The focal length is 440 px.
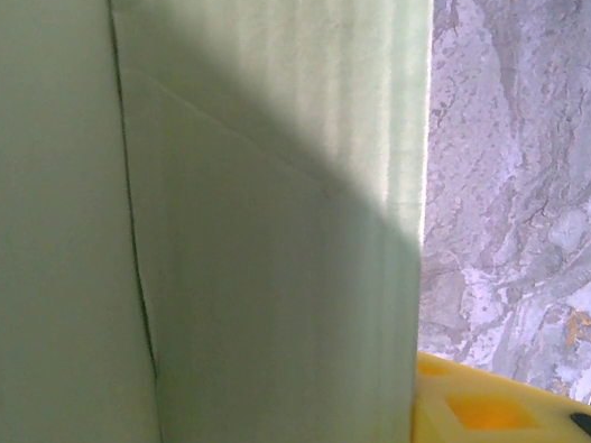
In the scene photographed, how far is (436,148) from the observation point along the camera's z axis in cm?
16.2

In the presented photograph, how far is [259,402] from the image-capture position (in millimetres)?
67

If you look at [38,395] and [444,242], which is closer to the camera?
[38,395]

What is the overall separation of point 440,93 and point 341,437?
12.6 centimetres

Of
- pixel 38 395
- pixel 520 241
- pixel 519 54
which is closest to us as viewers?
pixel 38 395

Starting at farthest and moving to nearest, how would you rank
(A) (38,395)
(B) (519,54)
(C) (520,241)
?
1. (C) (520,241)
2. (B) (519,54)
3. (A) (38,395)

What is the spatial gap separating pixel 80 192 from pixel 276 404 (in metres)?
0.041

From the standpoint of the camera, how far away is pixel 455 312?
0.596 feet

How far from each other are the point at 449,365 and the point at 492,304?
10.9 centimetres

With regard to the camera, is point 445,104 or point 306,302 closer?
point 306,302

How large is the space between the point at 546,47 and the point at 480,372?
122 mm

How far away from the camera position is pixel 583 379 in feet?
0.609

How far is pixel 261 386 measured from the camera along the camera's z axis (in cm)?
6.6

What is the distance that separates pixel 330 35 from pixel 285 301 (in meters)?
0.036

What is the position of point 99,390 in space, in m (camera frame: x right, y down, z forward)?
(-0.027, 0.023, 0.060)

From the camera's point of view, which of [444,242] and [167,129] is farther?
[444,242]

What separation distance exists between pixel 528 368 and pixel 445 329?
39 mm

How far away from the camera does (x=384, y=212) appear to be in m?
0.061

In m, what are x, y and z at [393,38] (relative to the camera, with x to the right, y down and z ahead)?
(0.012, -0.023, 0.055)

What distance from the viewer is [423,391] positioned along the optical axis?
0.232 feet

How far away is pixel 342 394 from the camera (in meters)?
0.066

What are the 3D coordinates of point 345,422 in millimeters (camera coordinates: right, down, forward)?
(8, 30, 67)

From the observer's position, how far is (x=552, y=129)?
156 mm
